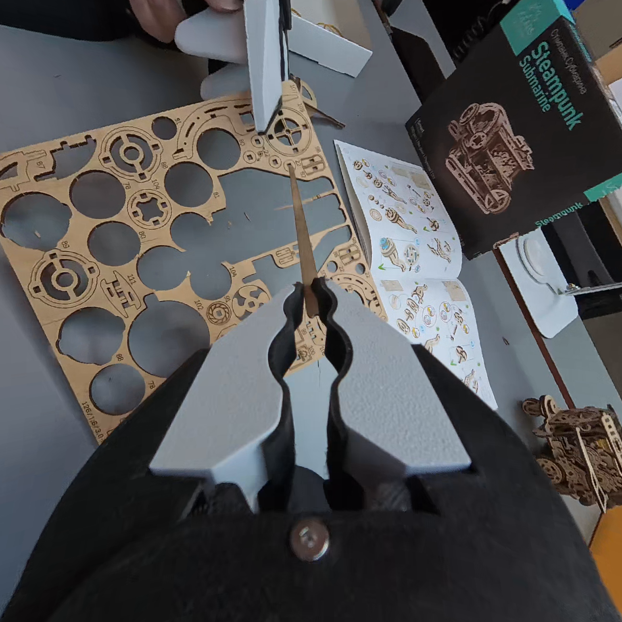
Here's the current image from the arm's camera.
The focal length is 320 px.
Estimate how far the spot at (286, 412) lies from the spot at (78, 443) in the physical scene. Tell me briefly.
Just about 15.0 centimeters.

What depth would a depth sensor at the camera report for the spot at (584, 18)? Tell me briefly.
About 321.9 centimeters.

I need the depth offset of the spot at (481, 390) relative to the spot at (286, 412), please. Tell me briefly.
Approximately 26.6 centimeters.

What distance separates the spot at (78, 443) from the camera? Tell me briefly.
About 16.6 centimeters.

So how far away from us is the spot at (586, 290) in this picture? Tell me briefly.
About 45.6 centimeters.

